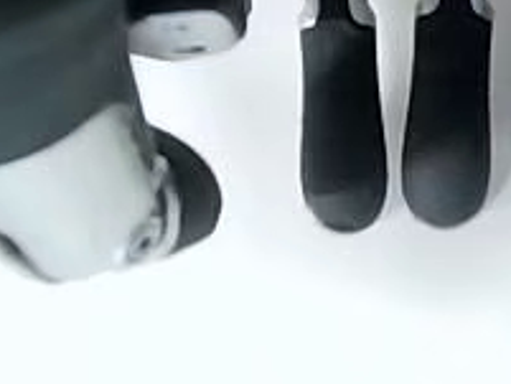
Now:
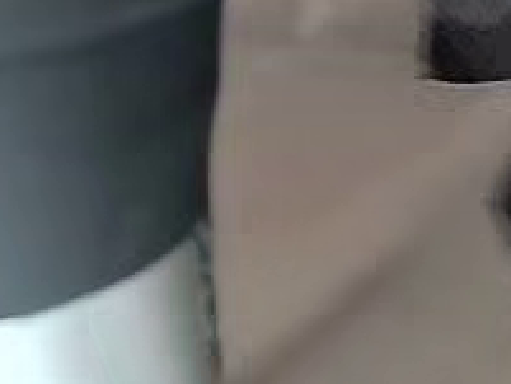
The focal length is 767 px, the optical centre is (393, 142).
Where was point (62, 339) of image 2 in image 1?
on the gripper
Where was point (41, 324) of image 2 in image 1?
on the gripper
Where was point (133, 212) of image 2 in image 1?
on the gripper
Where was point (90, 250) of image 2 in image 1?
on the gripper
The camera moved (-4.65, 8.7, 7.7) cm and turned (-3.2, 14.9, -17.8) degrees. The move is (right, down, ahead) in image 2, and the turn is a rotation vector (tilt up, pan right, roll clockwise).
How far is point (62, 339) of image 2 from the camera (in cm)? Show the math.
In image 1: it moves with the camera, so can't triangulate
Depth ≈ 6.8 cm
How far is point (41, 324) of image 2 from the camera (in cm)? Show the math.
In image 1: it moves with the camera, so can't triangulate
Depth ≈ 6.7 cm
